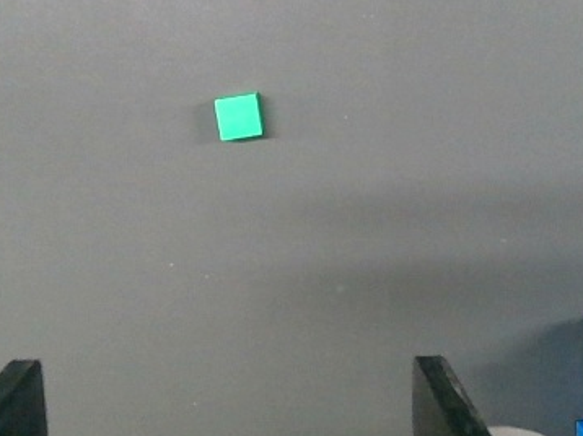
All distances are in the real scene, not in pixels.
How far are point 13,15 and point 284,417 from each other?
1.487ft

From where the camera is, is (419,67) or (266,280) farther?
(266,280)

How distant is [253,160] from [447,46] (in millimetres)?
199

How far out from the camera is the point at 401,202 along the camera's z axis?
1.910 feet

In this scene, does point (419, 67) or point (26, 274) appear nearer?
point (419, 67)

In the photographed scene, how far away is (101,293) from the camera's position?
60.1 cm

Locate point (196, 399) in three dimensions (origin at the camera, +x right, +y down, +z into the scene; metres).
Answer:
(-0.094, 0.176, 0.631)

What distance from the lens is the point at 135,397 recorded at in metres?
0.629

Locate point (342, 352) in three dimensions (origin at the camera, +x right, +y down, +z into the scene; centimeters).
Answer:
(4.9, 12.7, 61.9)

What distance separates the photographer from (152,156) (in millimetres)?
568

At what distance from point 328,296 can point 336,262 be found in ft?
0.113

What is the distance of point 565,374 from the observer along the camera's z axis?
2.063 feet

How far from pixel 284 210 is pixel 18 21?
290 millimetres

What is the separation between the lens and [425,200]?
58.2 centimetres

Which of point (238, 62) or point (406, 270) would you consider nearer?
point (238, 62)

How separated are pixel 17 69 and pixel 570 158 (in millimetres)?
504

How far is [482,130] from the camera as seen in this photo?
566mm

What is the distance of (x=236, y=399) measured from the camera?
2.071 ft

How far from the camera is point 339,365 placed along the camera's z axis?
0.623 m

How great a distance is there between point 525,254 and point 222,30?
0.345 meters

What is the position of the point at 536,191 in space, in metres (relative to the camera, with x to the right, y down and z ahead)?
(0.223, -0.025, 0.581)
